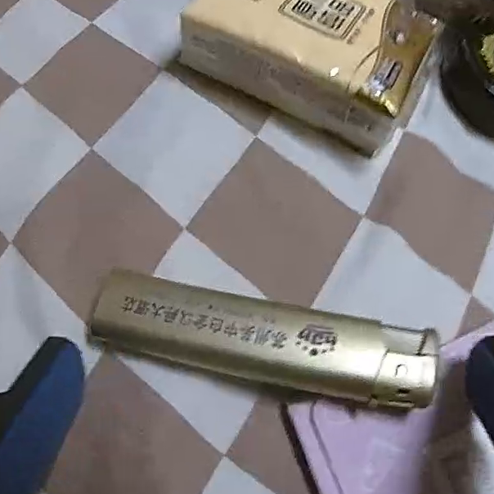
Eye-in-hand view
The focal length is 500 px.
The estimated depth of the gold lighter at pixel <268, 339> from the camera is 11.1 cm.
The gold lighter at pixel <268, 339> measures 2.0 cm across.
